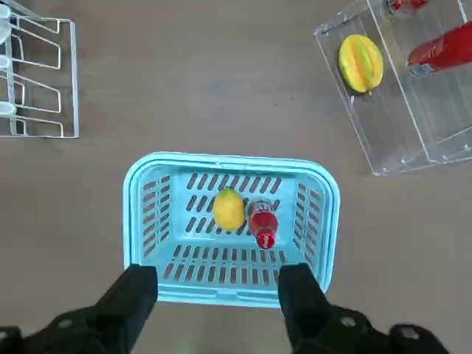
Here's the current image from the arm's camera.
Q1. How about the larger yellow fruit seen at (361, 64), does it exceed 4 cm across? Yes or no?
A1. yes

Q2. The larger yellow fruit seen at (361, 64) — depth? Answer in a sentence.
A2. Looking through the camera, the larger yellow fruit seen at (361, 64) is about 50.1 cm away.

